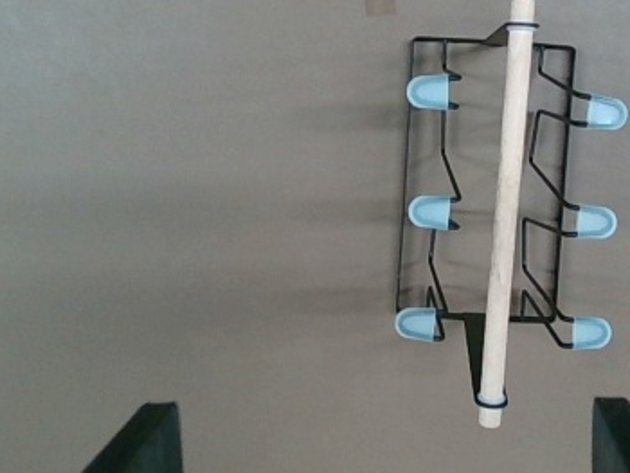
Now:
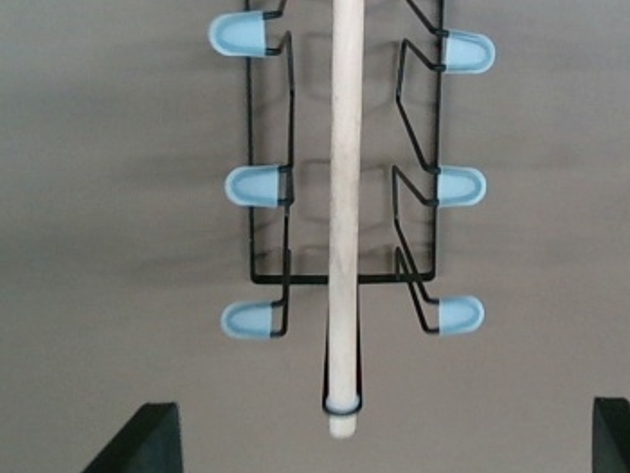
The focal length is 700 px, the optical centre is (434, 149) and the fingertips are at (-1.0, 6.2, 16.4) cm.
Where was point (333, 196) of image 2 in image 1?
[496, 221]
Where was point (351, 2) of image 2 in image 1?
[522, 68]
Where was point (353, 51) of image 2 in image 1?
[521, 105]
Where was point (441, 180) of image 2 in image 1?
[580, 215]
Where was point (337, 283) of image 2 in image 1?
[495, 292]
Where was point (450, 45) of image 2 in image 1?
[592, 106]
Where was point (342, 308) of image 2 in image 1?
[498, 314]
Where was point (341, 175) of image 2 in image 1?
[504, 202]
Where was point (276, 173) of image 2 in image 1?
[448, 202]
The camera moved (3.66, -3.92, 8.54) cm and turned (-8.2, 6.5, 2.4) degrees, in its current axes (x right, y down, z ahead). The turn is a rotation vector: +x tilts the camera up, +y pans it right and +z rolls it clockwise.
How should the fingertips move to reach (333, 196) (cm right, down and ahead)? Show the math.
In image 1: (496, 221)
Lens distortion: small
With the camera's turn undone = (496, 221) rotated by (8.2, -6.5, -2.4) degrees = (417, 119)
Parallax in x = 417 - 333 = 84 px
Pixels from centre = 417 - 434 = -17 px
Depth = (focal length * move right - pixels from centre * move ahead) / parallax = (700 * 3.66 - (-17) * 8.54) / 84 = (2562 - (-145.18)) / 84 = 2707.18 / 84 = 32.2 cm
Right of the camera = (x - centre x) * depth / focal length = (333 - 434) * 32.2 / 700 = -4.6 cm
Down from the camera = (y - centre y) * depth / focal length = (196 - 149) * 32.2 / 700 = 2.2 cm
From the fingertips = (right, down, depth) - fingertips = (-4.6, 2.2, 32.2) - (-1.0, 6.2, 16.4) = (-3.6, -4.0, 15.8) cm
Between the fingers? no
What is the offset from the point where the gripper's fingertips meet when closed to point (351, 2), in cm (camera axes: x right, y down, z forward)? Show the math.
In image 1: (522, 68)
Lens distortion: small
With the camera's turn undone = (522, 68) rotated by (8.2, -6.5, -2.4) degrees = (438, -37)
Parallax in x = 438 - 351 = 87 px
Pixels from centre = 438 - 434 = 4 px
Depth = (focal length * move right - pixels from centre * move ahead) / parallax = (700 * 3.66 - 4 * 8.54) / 87 = (2562 - 34.16) / 87 = 2527.84 / 87 = 29.1 cm
Right of the camera = (x - centre x) * depth / focal length = (351 - 434) * 29.1 / 700 = -3.5 cm
Down from the camera = (y - centre y) * depth / focal length = (2 - 149) * 29.1 / 700 = -6.1 cm
From the fingertips = (right, down, depth) - fingertips = (-3.5, -6.1, 29.1) - (-1.0, 6.2, 16.4) = (-2.5, -12.3, 12.7) cm
Between the fingers? no
